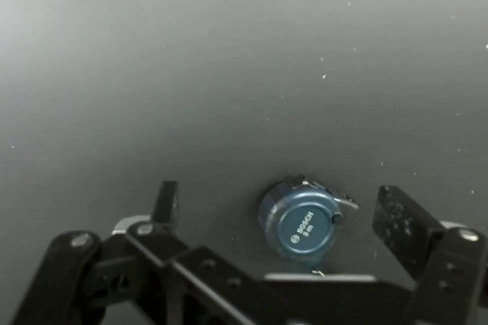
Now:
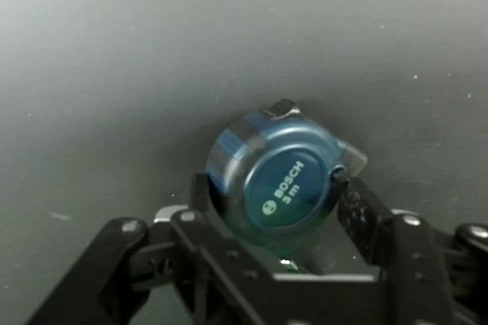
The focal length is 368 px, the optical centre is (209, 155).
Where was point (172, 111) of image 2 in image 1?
[235, 185]
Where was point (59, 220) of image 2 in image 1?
hidden
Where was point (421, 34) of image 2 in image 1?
[384, 138]
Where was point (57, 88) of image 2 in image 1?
[165, 172]
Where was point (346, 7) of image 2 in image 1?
[340, 124]
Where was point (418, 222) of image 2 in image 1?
on the gripper
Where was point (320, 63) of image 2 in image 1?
[326, 155]
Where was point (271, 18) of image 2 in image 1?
[296, 130]
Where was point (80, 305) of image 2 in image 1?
on the gripper
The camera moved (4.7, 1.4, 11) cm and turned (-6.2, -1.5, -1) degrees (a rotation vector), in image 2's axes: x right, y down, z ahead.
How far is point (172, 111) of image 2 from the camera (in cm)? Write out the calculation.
Match in image 1: (235, 185)
Lens distortion: small
Without the rotation = (235, 185) rotated by (6.2, 1.5, 1) degrees = (244, 146)
Shift in x = 244 - 172 = 72 px
Pixels from centre = 244 - 209 = 35 px
Depth = (focal length * move right - pixels from centre * move ahead) / shift = (368 * 4.7 - 35 * 11) / 72 = (1729.6 - 385) / 72 = 1344.6 / 72 = 18.7 cm
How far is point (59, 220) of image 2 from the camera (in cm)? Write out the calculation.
Match in image 1: hidden, so can't triangulate
Depth by eye: about 20.4 cm
